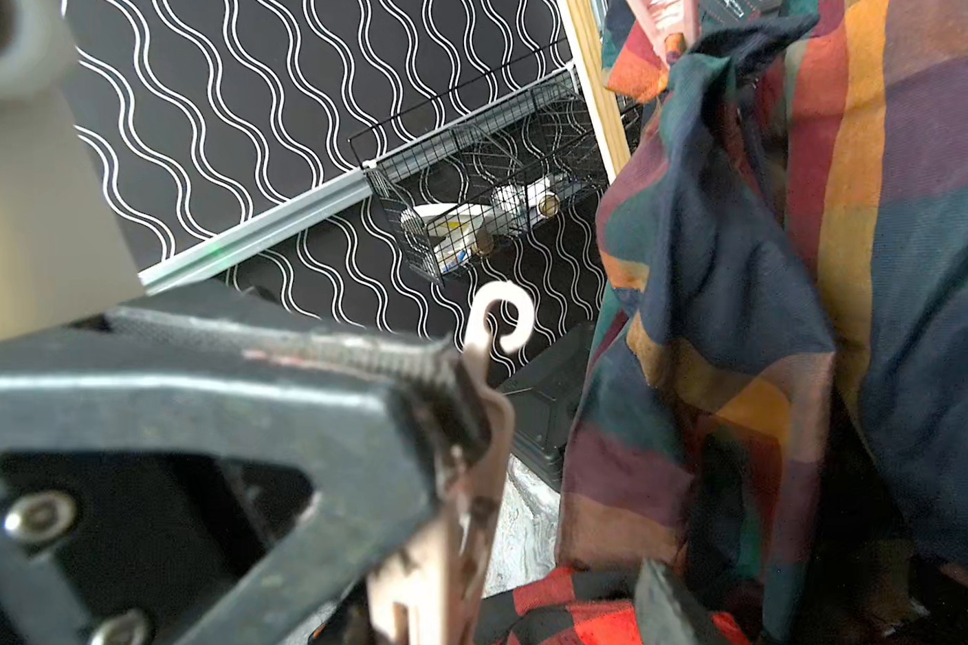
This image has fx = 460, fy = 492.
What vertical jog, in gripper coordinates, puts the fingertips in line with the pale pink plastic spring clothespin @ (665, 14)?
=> up: 0.112 m
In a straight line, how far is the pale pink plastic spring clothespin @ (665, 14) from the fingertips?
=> 0.213 m
